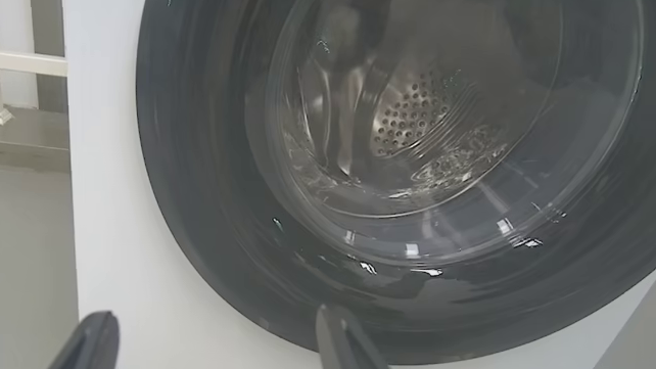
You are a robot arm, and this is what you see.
How much further from the camera does the spot at (178, 305) appear to be than the spot at (176, 31) (cm)? -> The camera's distance to the spot at (178, 305) is greater than its distance to the spot at (176, 31) by 12 cm.
distance camera the spot at (476, 212)
I need it in cm. -> The camera's distance to the spot at (476, 212) comes out to 52 cm.
What's the distance from my viewpoint to the spot at (270, 291) (cm)? -> The z-distance from the camera to the spot at (270, 291) is 44 cm.
Say the depth of the spot at (451, 163). I need it in cm. -> The spot at (451, 163) sits 52 cm from the camera.
Find the distance between the spot at (176, 31) and the spot at (270, 291). I need it in cm. -> The spot at (270, 291) lies at a distance from the spot at (176, 31) of about 23 cm.
camera to the spot at (199, 322) distance pls
I need it in cm. -> The spot at (199, 322) sits 48 cm from the camera.
What's the distance to the spot at (582, 85) from the camera position (cm)? -> Along the camera's viewing axis, the spot at (582, 85) is 48 cm out.
